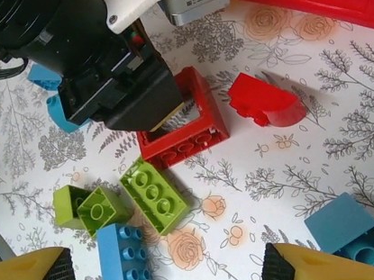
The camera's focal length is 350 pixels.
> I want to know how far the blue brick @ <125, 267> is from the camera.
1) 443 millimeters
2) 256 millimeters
2
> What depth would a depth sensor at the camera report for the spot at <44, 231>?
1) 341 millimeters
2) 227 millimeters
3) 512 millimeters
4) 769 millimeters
1
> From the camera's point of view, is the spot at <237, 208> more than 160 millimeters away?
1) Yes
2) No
1
